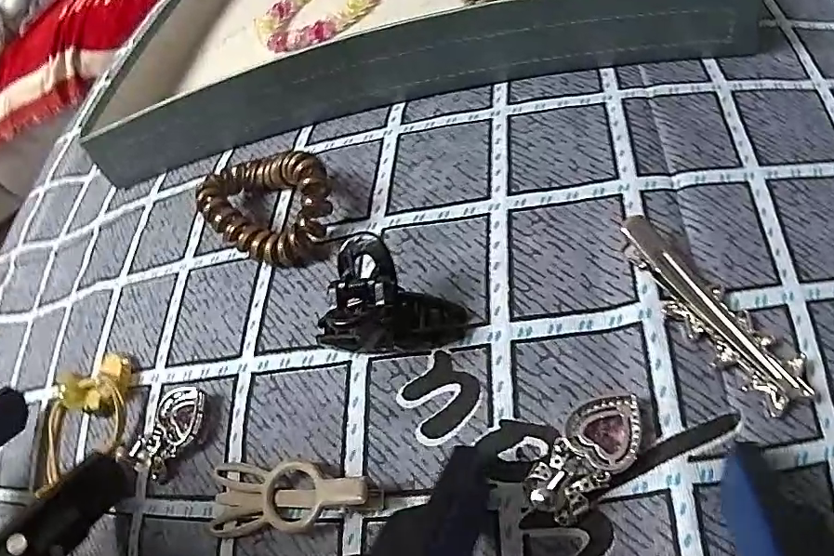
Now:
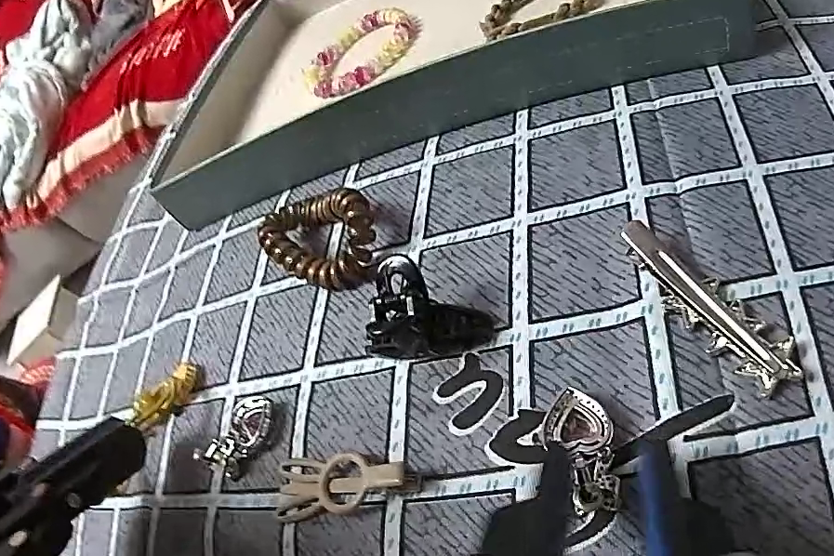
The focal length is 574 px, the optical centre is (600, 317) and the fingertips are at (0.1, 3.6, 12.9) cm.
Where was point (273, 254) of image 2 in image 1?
[212, 221]
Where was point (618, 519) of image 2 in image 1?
[617, 546]
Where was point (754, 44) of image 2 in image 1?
[756, 40]
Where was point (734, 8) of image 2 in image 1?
[741, 1]
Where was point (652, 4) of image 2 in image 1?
out of view
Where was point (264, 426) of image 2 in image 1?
[196, 422]
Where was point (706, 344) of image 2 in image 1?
[710, 356]
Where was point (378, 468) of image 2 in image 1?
[335, 481]
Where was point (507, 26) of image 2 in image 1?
out of view
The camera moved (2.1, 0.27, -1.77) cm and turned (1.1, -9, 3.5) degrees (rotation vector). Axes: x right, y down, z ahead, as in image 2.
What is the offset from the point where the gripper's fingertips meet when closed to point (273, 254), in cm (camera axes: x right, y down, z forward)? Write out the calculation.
Same point in image 1: (212, 221)
Lens distortion: too large to triangulate
Depth ≈ 19.3 cm
Right of the camera ≈ -12.5 cm
Down from the camera ≈ -2.4 cm
Offset = (right, down, depth) − fingertips = (-12.5, -2.4, 19.3) − (0.1, 3.6, 12.9) = (-12.6, -6.0, 6.4) cm
Would the fingertips close on that exact spot? no
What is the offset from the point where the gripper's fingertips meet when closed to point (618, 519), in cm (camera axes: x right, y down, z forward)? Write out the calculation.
Same point in image 1: (617, 546)
Lens distortion: small
Corrected for the turn = (617, 546) rotated by (-1.1, 9, -3.5) degrees = (724, 559)
Shift in x = 724 − 618 = 106 px
Pixels from centre = 724 − 600 = 124 px
Depth = (focal length × move right − pixels from centre × move ahead) / shift = (574 × 2.1 − 124 × (-1.77)) / 106 = (1205.4 − (-219.48)) / 106 = 1424.88 / 106 = 13.4 cm
Right of the camera ≈ 0.4 cm
Down from the camera ≈ 5.0 cm
Offset = (right, down, depth) − fingertips = (0.4, 5.0, 13.4) − (0.1, 3.6, 12.9) = (0.3, 1.4, 0.5) cm
Would the fingertips close on that exact spot? maybe
